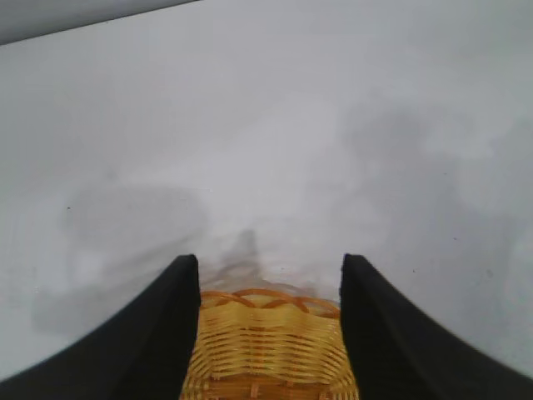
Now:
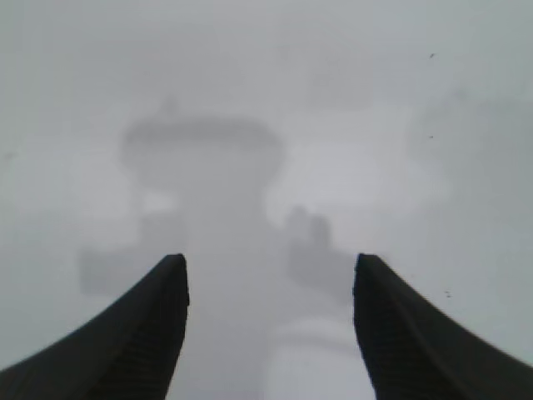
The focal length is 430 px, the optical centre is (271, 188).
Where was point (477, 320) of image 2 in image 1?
out of view
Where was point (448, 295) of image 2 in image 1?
out of view
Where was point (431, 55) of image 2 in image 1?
out of view
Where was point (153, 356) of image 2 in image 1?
on the gripper
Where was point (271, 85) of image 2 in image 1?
out of view
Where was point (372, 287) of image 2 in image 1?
on the gripper
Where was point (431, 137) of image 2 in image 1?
out of view
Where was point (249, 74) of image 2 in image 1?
out of view
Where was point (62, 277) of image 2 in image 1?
out of view
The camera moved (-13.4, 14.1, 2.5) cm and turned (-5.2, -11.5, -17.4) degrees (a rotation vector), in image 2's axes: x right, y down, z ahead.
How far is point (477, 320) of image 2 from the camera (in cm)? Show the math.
Same point in image 1: out of view, so can't triangulate
Depth ≈ 22.1 cm
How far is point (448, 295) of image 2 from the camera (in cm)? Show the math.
Same point in image 1: out of view, so can't triangulate
Depth ≈ 22.1 cm
